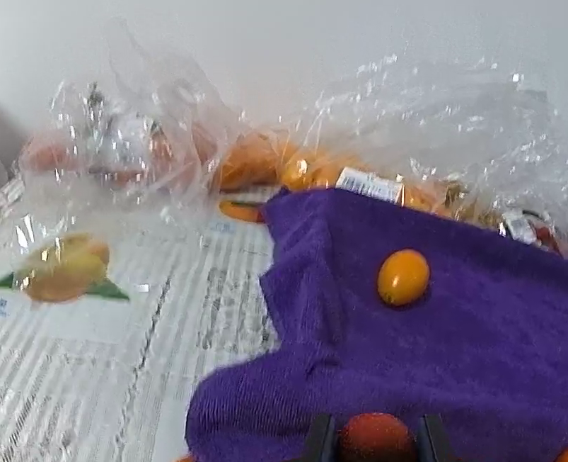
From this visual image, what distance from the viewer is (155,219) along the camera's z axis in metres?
0.313

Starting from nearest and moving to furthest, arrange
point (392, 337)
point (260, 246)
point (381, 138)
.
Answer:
point (392, 337) → point (260, 246) → point (381, 138)

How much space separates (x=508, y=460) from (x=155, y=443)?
0.525 feet

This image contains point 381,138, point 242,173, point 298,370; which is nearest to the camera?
point 298,370

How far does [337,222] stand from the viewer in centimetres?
31.5

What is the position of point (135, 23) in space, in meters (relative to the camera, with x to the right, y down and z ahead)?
(-0.174, -0.233, 0.429)

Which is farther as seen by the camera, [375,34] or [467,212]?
[375,34]

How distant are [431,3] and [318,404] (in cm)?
43.7

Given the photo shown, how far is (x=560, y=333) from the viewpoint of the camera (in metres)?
0.283

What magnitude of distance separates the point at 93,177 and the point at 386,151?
0.267 meters

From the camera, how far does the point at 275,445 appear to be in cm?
15.8

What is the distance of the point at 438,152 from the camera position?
1.379 ft

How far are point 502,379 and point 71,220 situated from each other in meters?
0.295

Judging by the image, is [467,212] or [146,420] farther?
[467,212]

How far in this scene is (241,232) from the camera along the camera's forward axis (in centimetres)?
32.5

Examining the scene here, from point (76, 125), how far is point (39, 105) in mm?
247

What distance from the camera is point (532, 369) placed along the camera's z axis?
238 mm

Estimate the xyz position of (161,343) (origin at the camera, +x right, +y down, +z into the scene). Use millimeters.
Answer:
(-64, 54, 211)

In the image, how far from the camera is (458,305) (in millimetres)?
288

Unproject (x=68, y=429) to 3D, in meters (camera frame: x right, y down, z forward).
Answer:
(-0.095, 0.076, 0.155)

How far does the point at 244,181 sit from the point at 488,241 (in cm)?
21.9

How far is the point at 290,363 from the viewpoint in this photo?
0.163m

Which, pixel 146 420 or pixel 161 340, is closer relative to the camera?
pixel 146 420
